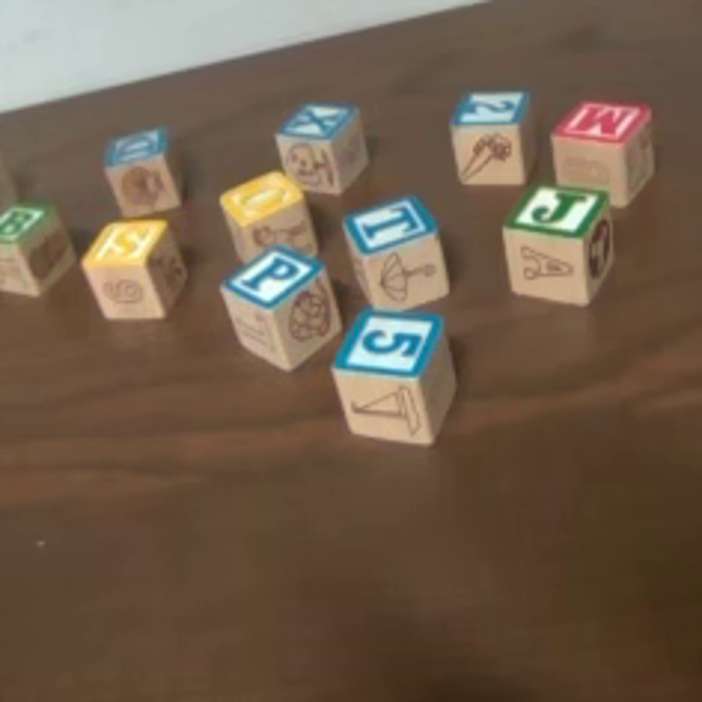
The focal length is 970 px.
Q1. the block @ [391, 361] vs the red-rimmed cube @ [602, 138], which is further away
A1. red-rimmed cube

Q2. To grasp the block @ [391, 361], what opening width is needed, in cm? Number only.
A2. 4

